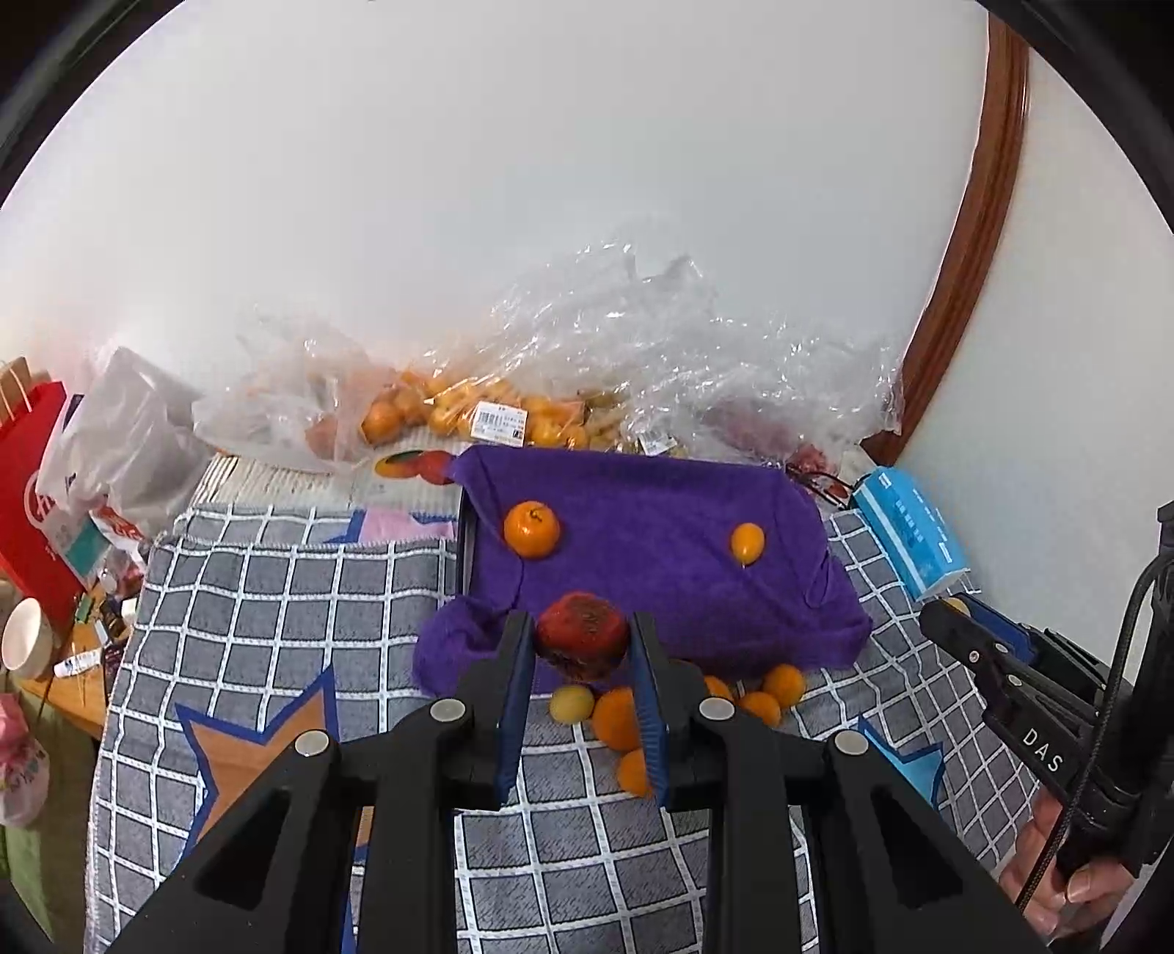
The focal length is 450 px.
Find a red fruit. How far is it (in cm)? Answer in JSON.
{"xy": [580, 634], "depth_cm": 11.0}
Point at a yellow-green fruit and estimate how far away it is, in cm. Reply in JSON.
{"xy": [572, 704], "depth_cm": 25.4}
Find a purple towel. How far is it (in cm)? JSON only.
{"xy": [646, 525], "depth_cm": 40.0}
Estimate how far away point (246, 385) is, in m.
0.254
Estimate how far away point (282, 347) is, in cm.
25.9
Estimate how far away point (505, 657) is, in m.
0.094
